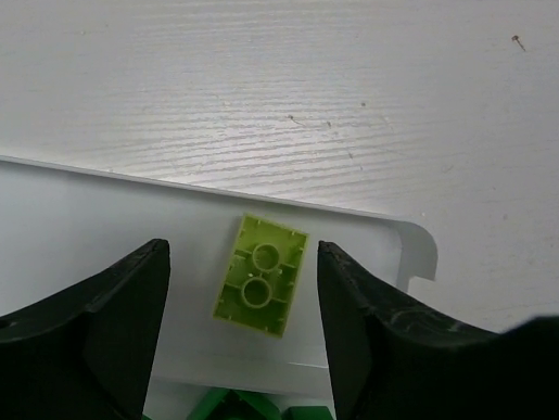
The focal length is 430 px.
Operator: depth of the point at 369,215
[1] 8 in [2] 5 in
Robot: [1]
Operator: Say the depth of the lime brick at 259,291.
[1] 4 in [2] 7 in
Robot: [2]
Operator: Work out how far the tray floor at 48,231 is from the camera's viewpoint.
[1] 8 in [2] 5 in [3] 3 in
Robot: [1]
Operator: How much further away from here is the point at 372,26 than the point at 121,279?
[1] 4 in [2] 8 in
Robot: [1]
Operator: Which of these is closer to the viewer: the point at 378,285 or the point at 73,122?
[1] the point at 378,285 [2] the point at 73,122
Robot: [1]
Operator: How far is the lime brick at 259,291 from the point at 121,279?
[1] 4 in [2] 7 in [3] 14 in
Robot: [1]
Operator: how far away is the point at 372,26 from the point at 91,131
Round it.
Robot: 6 in.
Operator: What depth does the camera see the point at 348,220 at?
[1] 8 in [2] 2 in [3] 18 in [4] 4 in
Robot: [1]
